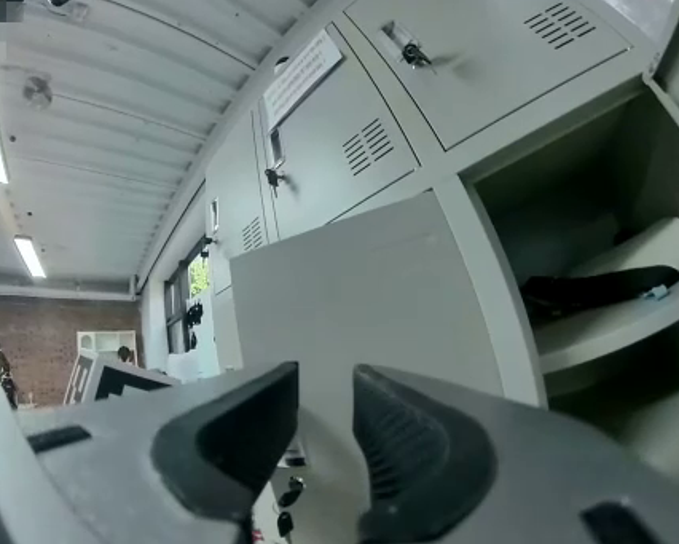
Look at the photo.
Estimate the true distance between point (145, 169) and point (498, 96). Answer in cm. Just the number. 245.7
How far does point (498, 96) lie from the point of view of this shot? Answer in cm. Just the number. 19.4
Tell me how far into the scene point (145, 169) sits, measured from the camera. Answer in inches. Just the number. 64.6
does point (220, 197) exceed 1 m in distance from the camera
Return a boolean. false
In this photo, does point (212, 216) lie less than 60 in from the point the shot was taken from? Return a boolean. true
